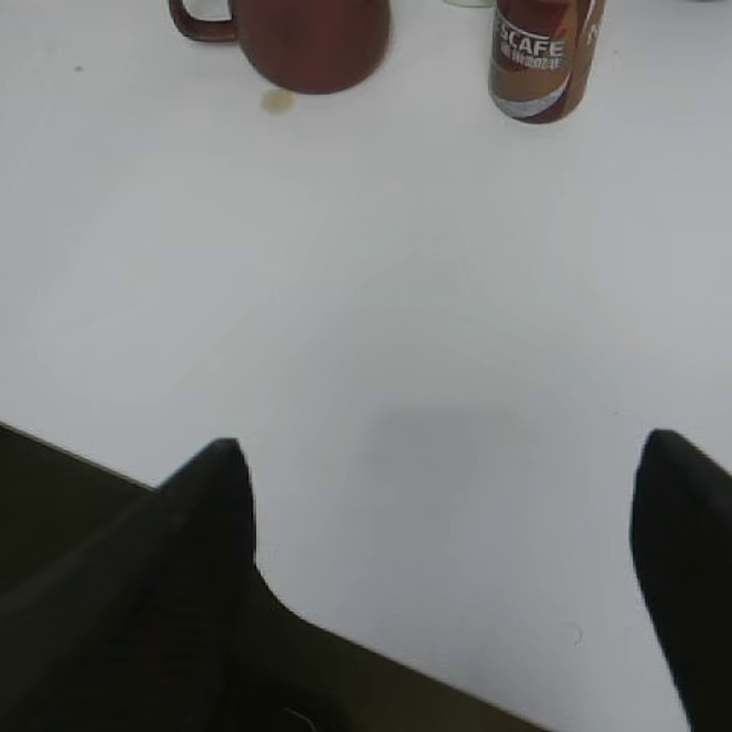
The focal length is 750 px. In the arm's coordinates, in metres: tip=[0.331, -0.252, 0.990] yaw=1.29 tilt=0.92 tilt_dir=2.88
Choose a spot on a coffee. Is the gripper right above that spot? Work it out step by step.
Coffee: pixel (539, 58)
Spot straight below the gripper: (452, 644)
Offset right in the picture: about 0.049 m
Offset up in the picture: about 0.276 m
Picture right, in the arm's axes = (cos(yaw), sin(yaw)) = (cos(1.29), sin(1.29)) = (0.277, 0.961)
Picture up, in the arm's axes = (-sin(yaw), cos(yaw)) = (-0.961, 0.277)
Move = offset right * picture right + offset up * picture up = 0.049 * (0.277, 0.961) + 0.276 * (-0.961, 0.277) = (-0.252, 0.124) m
Goal = tip + move = (0.331, -0.252) + (-0.252, 0.124) = (0.079, -0.128) m
Length of the move = sqrt((-0.252)^2 + 0.124^2) = 0.281 m
Lined up (within 0.02 m)? 0.281 >= 0.02, so no
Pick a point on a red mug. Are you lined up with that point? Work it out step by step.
Red mug: pixel (308, 40)
Spot straight below the gripper: (452, 644)
Offset right in the picture: about -0.072 m
Offset up in the picture: about 0.298 m
Picture right, in the arm's axes = (cos(yaw), sin(yaw)) = (cos(1.29), sin(1.29)) = (0.277, 0.961)
Picture up, in the arm's axes = (-sin(yaw), cos(yaw)) = (-0.961, 0.277)
Move = offset right * picture right + offset up * picture up = -0.072 * (0.277, 0.961) + 0.298 * (-0.961, 0.277) = (-0.306, 0.013) m
Goal = tip + move = (0.331, -0.252) + (-0.306, 0.013) = (0.025, -0.239) m
Length of the move = sqrt((-0.306)^2 + 0.013^2) = 0.306 m
Lined up (within 0.02 m)? 0.306 >= 0.02, so no
